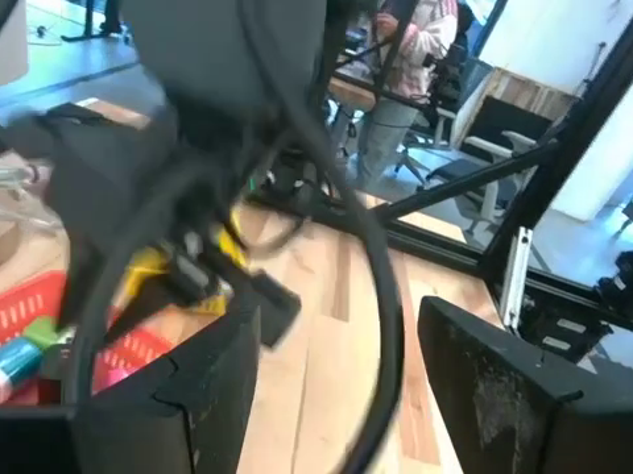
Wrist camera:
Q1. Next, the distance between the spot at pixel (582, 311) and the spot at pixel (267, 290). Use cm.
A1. ~68.4 cm

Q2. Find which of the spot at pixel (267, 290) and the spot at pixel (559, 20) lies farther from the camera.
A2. the spot at pixel (559, 20)

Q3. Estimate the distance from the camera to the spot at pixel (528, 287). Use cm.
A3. ~70.8 cm

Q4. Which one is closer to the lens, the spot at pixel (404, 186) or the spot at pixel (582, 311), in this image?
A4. the spot at pixel (582, 311)

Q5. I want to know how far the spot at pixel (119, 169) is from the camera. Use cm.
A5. ~16.4 cm

